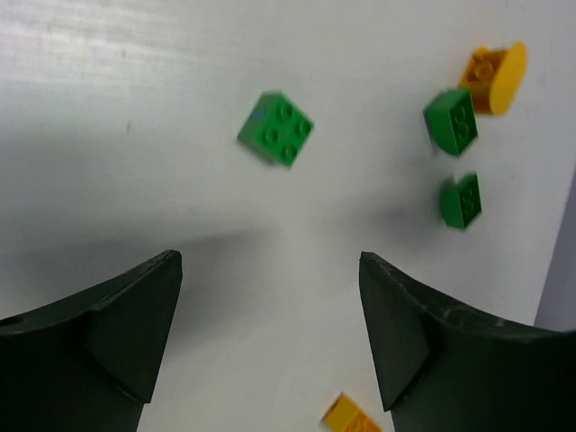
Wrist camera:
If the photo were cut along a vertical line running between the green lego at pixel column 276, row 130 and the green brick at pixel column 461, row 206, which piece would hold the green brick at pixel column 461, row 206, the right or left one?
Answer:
Right.
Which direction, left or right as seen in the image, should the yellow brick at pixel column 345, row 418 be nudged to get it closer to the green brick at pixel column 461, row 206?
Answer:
Right.
